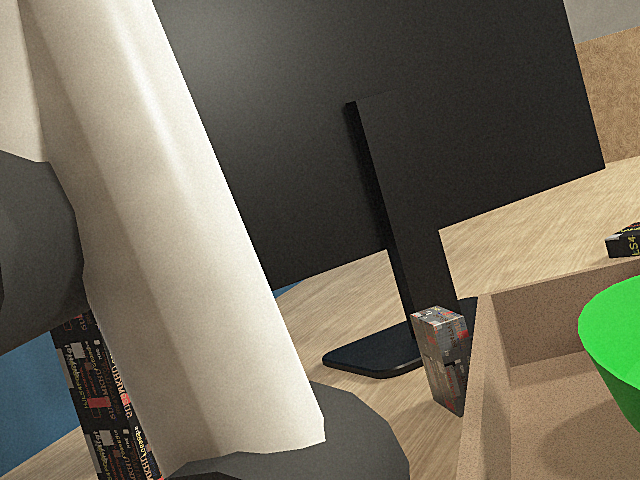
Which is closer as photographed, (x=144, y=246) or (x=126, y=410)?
(x=144, y=246)

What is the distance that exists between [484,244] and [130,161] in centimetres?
126.6

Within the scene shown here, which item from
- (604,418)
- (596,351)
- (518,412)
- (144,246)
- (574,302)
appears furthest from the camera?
(574,302)

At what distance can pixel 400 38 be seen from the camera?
46.45 inches

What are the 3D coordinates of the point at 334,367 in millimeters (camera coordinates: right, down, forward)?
(16, 142, 1187)

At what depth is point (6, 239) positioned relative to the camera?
43.7 centimetres

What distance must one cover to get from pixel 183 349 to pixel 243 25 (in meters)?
0.677

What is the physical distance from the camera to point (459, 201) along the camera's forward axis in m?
1.211

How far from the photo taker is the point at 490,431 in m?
0.691

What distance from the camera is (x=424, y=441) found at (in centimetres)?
87.5

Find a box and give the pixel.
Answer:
[444, 355]

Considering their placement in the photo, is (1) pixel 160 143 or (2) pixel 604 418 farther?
(2) pixel 604 418

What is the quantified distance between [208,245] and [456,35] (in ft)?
2.583

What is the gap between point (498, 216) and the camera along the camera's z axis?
193.4 cm

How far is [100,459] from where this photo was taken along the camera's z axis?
2.793 feet

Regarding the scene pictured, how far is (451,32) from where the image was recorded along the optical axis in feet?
3.963

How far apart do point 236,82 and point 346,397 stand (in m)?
0.599

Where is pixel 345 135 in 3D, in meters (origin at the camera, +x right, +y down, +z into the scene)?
(0.028, -0.113, 1.151)
